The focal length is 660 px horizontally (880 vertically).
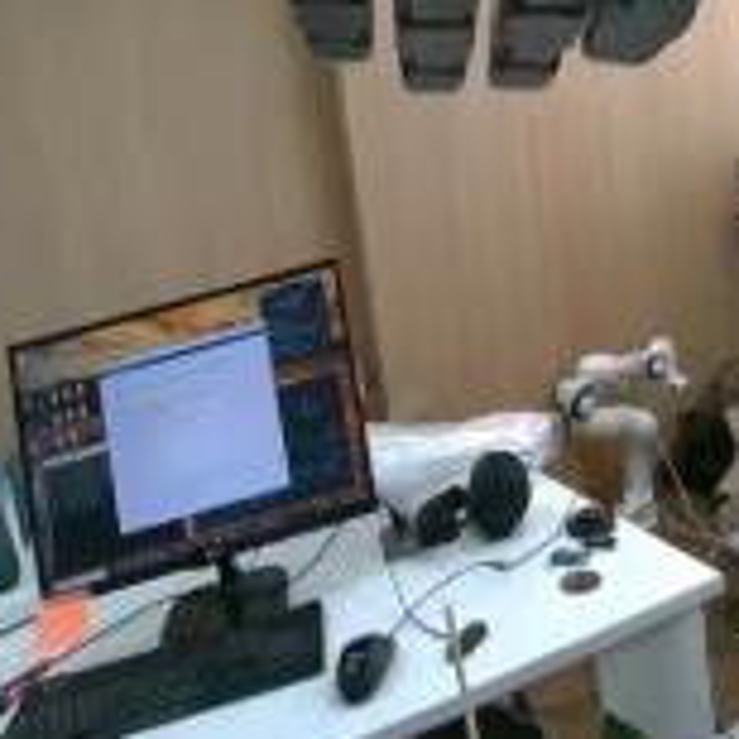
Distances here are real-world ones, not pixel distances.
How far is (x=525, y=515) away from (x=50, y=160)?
219.5 cm

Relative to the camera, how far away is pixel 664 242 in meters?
2.926

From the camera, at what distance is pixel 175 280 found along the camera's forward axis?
2660 mm

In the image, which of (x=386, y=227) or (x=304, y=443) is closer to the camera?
(x=304, y=443)

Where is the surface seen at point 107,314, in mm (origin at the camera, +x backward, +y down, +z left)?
(-2606, -164, 1021)

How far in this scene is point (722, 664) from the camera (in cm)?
189.4

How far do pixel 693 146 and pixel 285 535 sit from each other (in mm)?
2667

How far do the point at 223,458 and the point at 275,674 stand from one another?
0.297 m

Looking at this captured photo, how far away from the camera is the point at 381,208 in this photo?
260.3 centimetres

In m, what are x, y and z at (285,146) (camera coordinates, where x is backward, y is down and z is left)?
(-2.738, -0.702, 0.348)

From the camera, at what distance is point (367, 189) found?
2587 millimetres

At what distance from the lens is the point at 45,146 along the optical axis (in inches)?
99.66

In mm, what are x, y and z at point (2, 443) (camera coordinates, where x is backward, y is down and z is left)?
(-2532, 210, 1384)

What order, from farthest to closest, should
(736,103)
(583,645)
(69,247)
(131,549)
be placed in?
(736,103), (69,247), (131,549), (583,645)

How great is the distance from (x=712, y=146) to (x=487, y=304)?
1.274 meters

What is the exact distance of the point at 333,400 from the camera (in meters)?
1.080

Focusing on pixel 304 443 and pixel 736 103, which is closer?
pixel 304 443

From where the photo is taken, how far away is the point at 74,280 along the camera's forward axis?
257.1 cm

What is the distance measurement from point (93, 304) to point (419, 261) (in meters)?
1.285

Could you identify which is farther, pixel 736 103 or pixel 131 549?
pixel 736 103

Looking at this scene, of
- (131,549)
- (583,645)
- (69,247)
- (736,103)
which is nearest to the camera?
(583,645)

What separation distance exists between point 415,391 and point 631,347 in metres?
1.028

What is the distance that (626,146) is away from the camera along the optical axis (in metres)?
2.856
